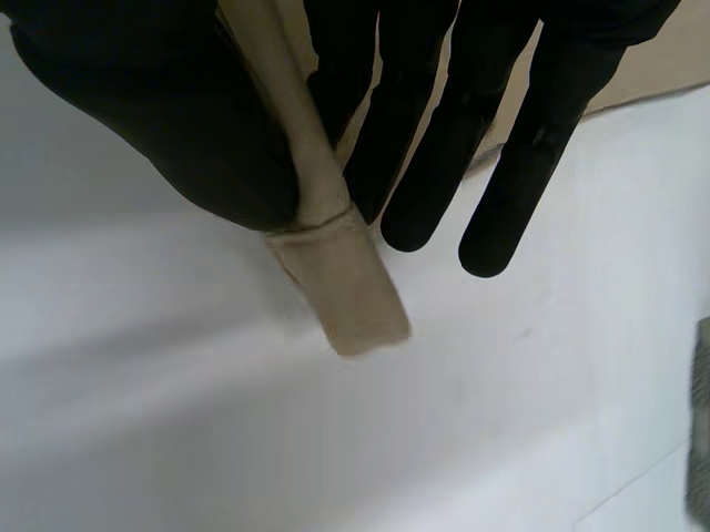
Q: Identify the one closer to the camera: the surface at 513,282 or the surface at 292,299.
A: The surface at 292,299.
Q: Taking 30 centimeters as the threshold, is the table at 166,421 beyond it from the camera?
A: No.
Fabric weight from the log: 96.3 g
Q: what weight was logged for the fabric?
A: 96.3 g
Q: What is the direct line distance between the surface at 292,299 and the table at 166,421?
A: 6.5 centimeters.
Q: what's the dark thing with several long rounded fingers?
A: It looks like a black robot hand or gripper.
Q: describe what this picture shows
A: A black, fingered robot hand is holding a piece of tan fabric over a white surface.
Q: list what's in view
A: black gripper fingers, tan fabric, white surface, grey patch at the edge
